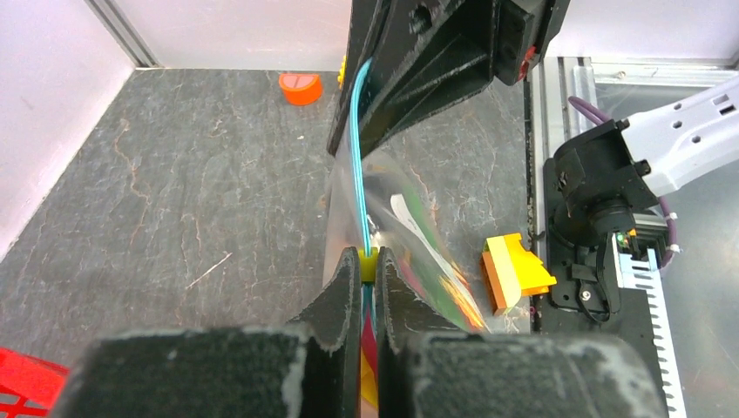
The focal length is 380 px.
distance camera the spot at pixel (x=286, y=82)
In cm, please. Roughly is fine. around 59 centimeters
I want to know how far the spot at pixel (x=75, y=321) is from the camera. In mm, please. around 463 millimeters
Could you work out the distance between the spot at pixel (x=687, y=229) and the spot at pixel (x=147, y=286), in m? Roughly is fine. around 0.66 meters
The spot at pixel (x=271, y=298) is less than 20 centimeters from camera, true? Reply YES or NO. NO
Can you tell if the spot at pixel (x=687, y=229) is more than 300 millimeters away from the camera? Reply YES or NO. YES
